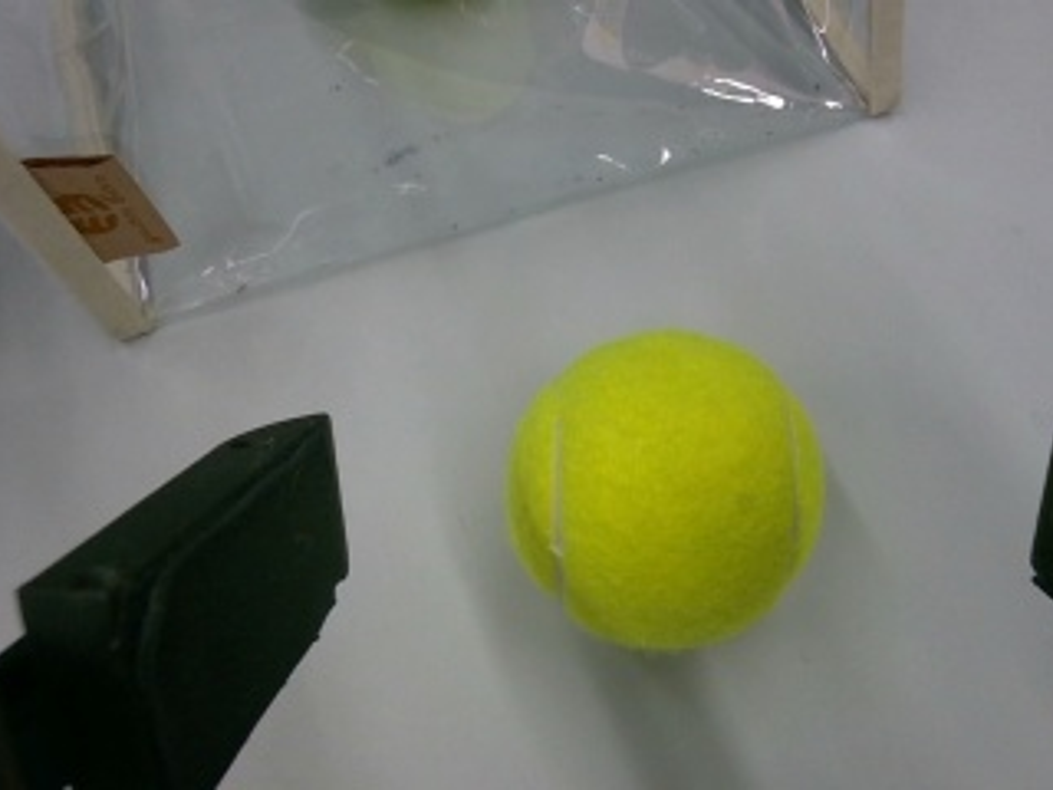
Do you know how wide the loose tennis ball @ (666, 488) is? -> 6.0cm
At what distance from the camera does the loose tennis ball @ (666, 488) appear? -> 12.3cm
